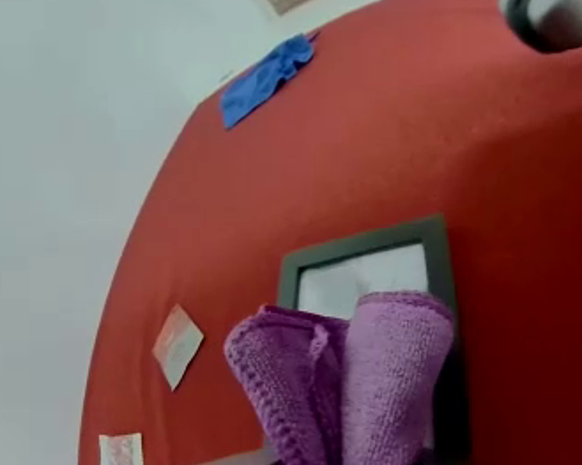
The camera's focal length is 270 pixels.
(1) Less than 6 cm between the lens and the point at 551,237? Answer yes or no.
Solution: No
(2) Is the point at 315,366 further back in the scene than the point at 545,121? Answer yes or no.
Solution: No
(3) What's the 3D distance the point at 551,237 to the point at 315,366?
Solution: Somewhere around 14.4 cm.
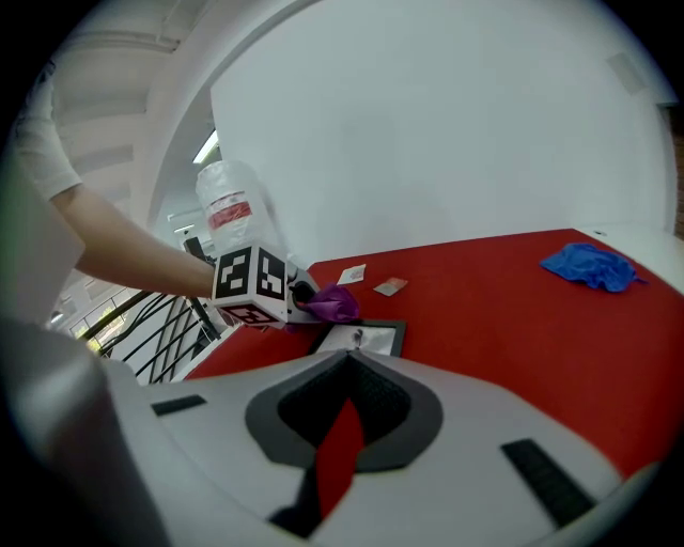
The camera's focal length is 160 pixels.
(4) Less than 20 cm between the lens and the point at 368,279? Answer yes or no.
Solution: No
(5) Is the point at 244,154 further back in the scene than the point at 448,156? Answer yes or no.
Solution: Yes
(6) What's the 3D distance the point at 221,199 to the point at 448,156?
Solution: Somewhere around 83.6 cm.
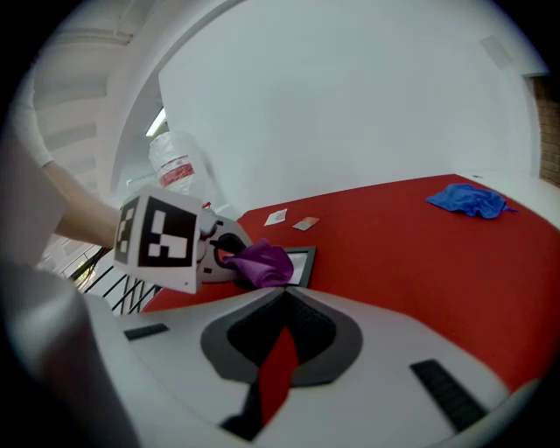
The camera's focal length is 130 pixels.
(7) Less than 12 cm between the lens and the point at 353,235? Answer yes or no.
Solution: No
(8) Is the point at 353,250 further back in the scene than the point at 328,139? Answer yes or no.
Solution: No
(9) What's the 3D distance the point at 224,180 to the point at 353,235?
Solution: Somewhere around 75.8 cm.
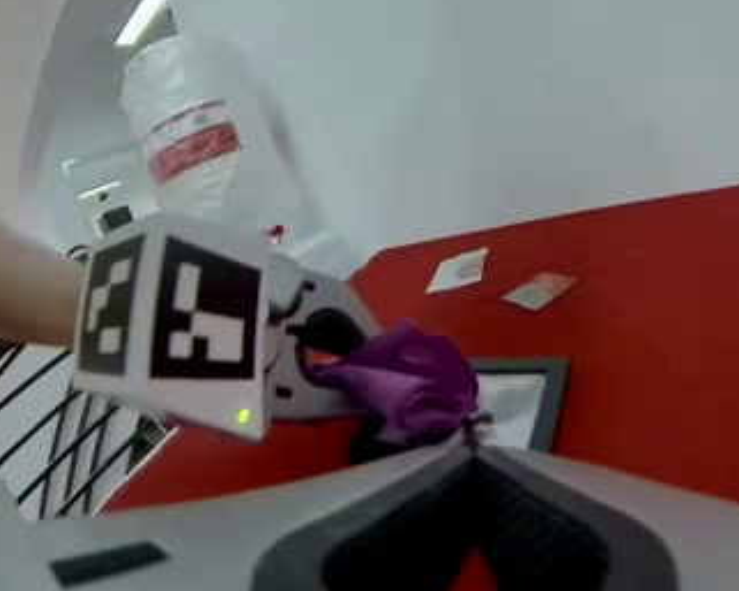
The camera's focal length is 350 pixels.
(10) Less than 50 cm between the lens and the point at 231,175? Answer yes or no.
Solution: No
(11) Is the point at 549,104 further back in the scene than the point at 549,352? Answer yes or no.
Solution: Yes
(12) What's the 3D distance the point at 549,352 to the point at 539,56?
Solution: Somewhere around 49.9 cm.
